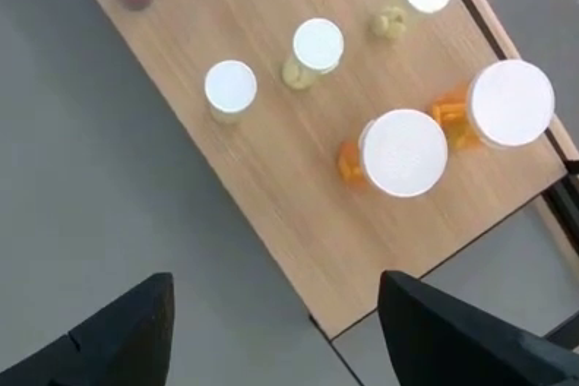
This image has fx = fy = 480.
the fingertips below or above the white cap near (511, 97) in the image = Below.
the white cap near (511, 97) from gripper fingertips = 8in.
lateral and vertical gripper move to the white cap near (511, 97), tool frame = Right: 5in, up: 1in.
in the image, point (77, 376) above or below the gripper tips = Below.
